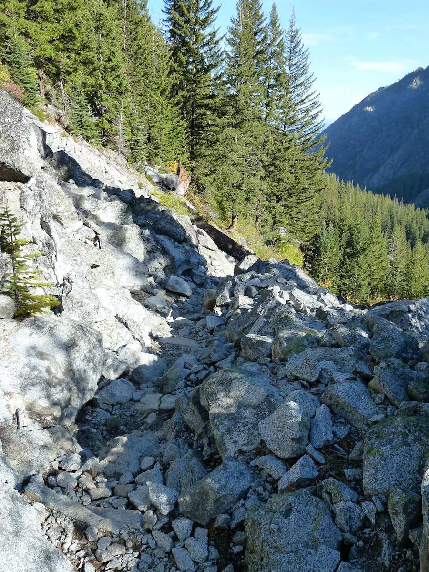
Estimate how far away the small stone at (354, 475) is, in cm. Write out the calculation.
Edge pixels: (343, 472), (362, 472)
Real size: about 17.8 cm
Size in the image = 362 - 343 = 19 px
Focal length: about 340 px
Distance = focal length * real size / size in the image = 340 * 17.8 / 19 = 318.5 cm
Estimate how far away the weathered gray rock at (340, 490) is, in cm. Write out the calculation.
Edge pixels: (322, 494), (357, 494)
Real size: about 31.5 cm
Size in the image = 357 - 322 = 35 px
Distance = focal length * real size / size in the image = 340 * 31.5 / 35 = 306.0 cm
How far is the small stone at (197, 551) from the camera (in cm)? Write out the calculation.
Edge pixels: (198, 539), (198, 562)
Real size: about 21.8 cm
Size in the image = 562 - 539 = 23 px
Distance = focal length * real size / size in the image = 340 * 21.8 / 23 = 322.3 cm
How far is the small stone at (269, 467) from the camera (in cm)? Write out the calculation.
Edge pixels: (256, 458), (282, 475)
Real size: about 32.9 cm
Size in the image = sqrt((282 - 256)^2 + (475 - 458)^2) = 31 px
Distance = focal length * real size / size in the image = 340 * 32.9 / 31 = 360.8 cm
